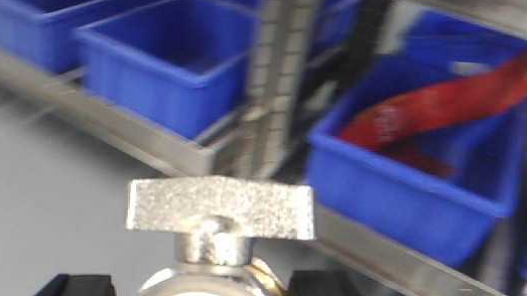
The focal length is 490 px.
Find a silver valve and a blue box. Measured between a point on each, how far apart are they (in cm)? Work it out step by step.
Silver valve: pixel (217, 213), depth ≈ 10.0 cm
Blue box: pixel (182, 78), depth ≈ 96.1 cm
Difference in the image plane ≈ 17.6 cm
Depth difference = 96.1 - 10.0 = 86.1 cm
Total distance = √(difference in the image plane² + depth difference²) = √(17.6² + 86.1²) = 87.9 cm
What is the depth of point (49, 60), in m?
1.336
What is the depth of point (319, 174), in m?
1.063
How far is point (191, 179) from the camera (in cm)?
10.0
